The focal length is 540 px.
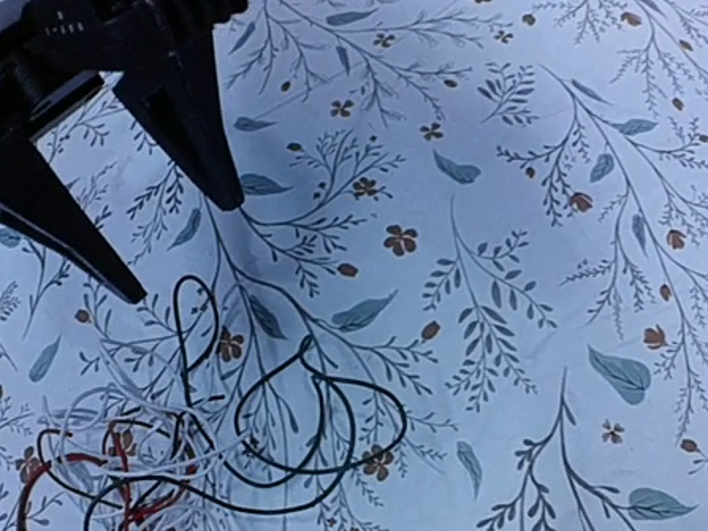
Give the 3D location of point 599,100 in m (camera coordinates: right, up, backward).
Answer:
(0.140, 0.097, -0.281)

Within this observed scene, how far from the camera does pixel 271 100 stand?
312 mm

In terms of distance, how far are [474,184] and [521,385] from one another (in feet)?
0.342

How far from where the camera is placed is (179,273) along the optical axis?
0.883 ft

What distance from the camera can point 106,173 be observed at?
0.309 m

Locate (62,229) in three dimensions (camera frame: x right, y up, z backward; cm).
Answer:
(-9.3, 1.2, -15.5)

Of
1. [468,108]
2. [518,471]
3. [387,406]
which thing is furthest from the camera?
[468,108]

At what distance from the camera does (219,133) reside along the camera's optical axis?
0.192m

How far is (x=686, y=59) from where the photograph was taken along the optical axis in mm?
289

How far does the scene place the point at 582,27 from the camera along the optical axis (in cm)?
30.9

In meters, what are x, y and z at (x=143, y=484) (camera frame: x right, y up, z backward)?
(-0.100, -0.100, -0.224)

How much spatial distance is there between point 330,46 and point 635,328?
9.64 inches

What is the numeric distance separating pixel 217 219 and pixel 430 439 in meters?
0.156

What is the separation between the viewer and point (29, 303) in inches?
10.93

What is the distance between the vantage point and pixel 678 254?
0.769ft

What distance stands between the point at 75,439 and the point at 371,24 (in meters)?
0.301

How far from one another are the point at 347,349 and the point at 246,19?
25.2 centimetres

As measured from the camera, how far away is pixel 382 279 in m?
0.251

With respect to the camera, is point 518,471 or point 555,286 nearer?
point 518,471

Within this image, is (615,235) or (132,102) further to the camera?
(615,235)

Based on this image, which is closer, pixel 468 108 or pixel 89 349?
pixel 89 349

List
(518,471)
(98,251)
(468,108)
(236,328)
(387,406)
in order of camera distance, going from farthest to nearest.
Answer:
1. (468,108)
2. (236,328)
3. (387,406)
4. (518,471)
5. (98,251)

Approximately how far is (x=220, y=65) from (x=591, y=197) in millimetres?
243
